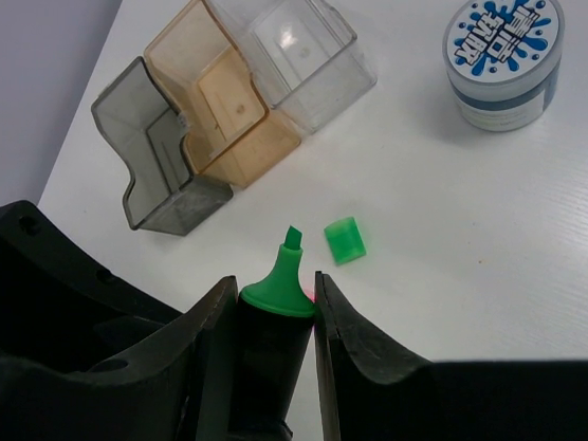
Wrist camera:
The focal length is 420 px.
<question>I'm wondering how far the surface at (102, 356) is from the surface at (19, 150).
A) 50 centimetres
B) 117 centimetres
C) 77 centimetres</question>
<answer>A</answer>
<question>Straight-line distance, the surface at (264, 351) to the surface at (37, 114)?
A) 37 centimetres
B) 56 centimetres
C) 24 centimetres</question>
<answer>B</answer>
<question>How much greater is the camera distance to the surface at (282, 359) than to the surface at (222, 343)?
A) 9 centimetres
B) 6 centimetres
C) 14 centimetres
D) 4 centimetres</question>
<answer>D</answer>
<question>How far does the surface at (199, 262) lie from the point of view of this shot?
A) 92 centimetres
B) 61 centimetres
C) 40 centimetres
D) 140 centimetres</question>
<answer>C</answer>
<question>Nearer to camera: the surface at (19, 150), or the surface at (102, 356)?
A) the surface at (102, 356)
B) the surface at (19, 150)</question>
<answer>A</answer>
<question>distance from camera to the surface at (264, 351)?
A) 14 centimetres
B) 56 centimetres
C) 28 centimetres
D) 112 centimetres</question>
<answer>A</answer>
